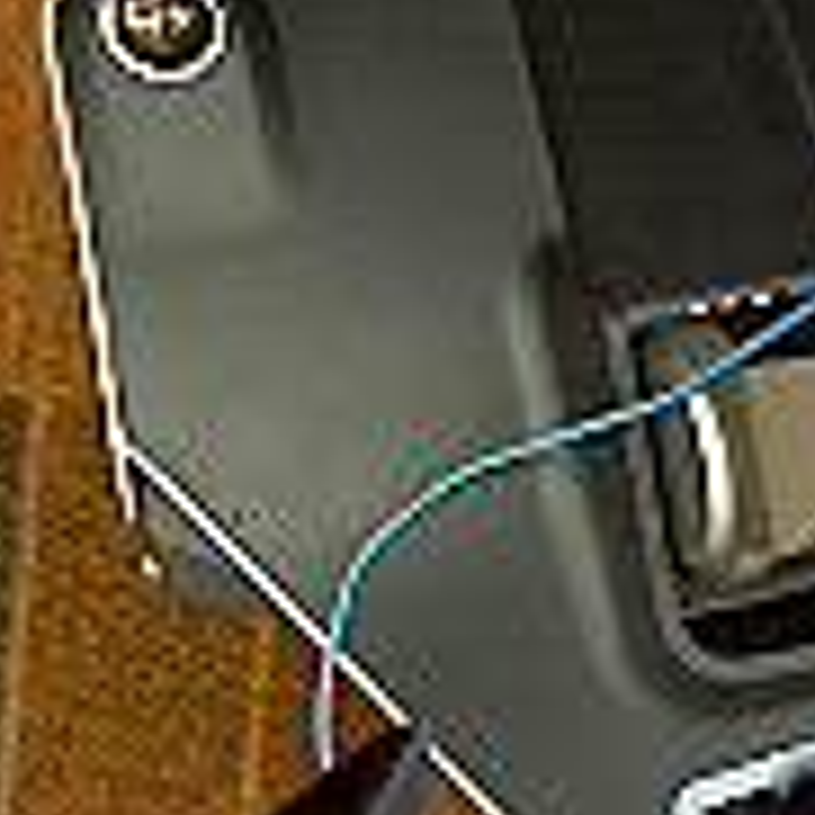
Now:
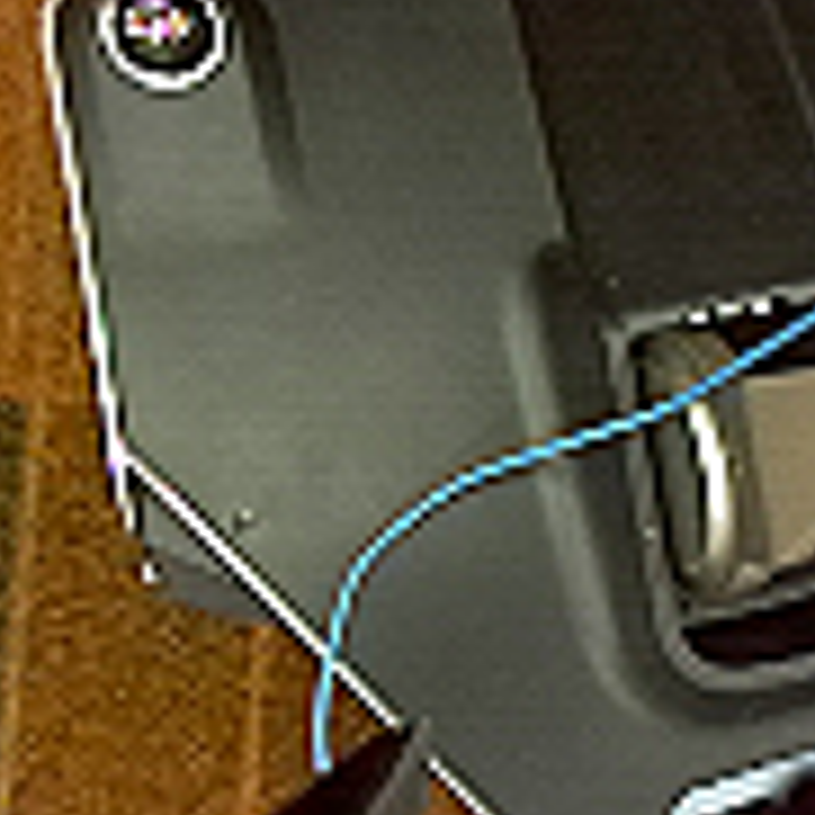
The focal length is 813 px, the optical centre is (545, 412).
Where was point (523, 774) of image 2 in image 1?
[525, 765]
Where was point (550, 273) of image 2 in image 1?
[550, 266]
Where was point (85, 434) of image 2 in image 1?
[85, 427]
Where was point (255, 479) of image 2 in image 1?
[255, 470]
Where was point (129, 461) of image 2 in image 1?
[129, 451]
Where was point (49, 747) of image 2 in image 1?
[51, 744]
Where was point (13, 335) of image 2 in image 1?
[14, 332]
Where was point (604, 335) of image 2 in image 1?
[604, 327]
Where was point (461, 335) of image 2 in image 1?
[461, 328]
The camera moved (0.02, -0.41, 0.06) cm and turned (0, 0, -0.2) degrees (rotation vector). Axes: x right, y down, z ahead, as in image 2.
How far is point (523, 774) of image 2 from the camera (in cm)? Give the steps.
Same point in image 1: (525, 765)
Lens distortion: small
With the camera's turn undone = (525, 765) rotated by (0, 0, 0.2) degrees = (524, 765)
Parallax in y = 765 - 774 = -9 px, too small to triangulate
Depth ≈ 37.9 cm
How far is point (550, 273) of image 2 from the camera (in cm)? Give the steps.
Same point in image 1: (550, 266)
Lens distortion: small
With the camera's turn undone = (550, 266) rotated by (0, 0, 0.2) degrees = (551, 266)
Parallax in y = 266 - 273 = -7 px, too small to triangulate
Depth ≈ 40.6 cm
